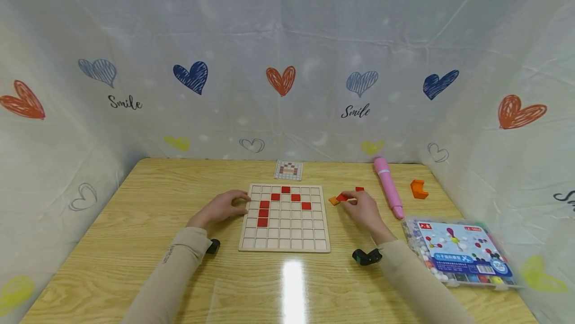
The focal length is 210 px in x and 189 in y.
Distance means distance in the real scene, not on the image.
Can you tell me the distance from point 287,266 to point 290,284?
40 mm

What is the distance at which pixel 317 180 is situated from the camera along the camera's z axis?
0.68 meters

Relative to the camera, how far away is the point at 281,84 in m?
0.52

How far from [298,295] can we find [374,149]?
1.684 feet

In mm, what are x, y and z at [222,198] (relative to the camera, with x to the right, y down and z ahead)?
(-166, 98, 520)

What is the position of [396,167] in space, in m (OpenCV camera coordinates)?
(0.378, 0.022, 0.760)

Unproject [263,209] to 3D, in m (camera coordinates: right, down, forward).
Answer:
(-0.074, 0.145, 0.589)

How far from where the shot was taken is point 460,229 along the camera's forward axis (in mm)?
530

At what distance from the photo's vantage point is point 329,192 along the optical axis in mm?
642

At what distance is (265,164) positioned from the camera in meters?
0.72

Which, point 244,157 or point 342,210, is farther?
point 244,157

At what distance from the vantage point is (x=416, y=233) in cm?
52.7

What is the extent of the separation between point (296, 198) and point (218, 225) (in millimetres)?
226

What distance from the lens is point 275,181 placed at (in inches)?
26.26

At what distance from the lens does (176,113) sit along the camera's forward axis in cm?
58.7

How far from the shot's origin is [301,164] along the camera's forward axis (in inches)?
28.87

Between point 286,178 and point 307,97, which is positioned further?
point 286,178

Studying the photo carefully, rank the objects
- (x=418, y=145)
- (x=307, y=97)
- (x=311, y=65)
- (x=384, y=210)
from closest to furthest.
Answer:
(x=311, y=65)
(x=307, y=97)
(x=384, y=210)
(x=418, y=145)

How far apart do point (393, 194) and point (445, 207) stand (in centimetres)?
15.4

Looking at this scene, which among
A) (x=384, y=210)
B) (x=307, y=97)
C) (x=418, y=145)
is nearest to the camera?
(x=307, y=97)

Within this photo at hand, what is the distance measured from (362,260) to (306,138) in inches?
15.33

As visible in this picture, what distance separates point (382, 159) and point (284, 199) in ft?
1.18

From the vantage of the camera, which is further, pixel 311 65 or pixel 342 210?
pixel 342 210
